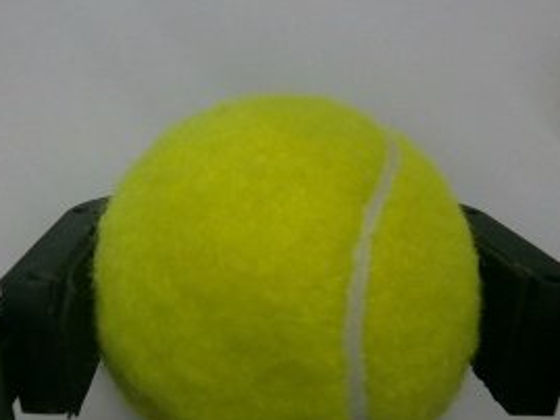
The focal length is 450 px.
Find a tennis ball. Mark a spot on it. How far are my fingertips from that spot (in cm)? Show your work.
Where the fingertips would meet: at (268, 225), depth ≈ 11.2 cm
Tennis ball: at (286, 267), depth ≈ 5.5 cm
Ahead = object depth − fingertip depth = 5.5 − 11.2 = -5.7 cm
Right of the fingertips ≈ -0.2 cm
Down from the fingertips ≈ 0.2 cm
Straight-line distance = √(ahead² + right² + down²) = √((-5.7)² + (-0.2)² + 0.2²) = 5.7 cm
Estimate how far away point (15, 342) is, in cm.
6.8
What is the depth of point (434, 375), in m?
0.06
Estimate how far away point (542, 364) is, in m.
0.07
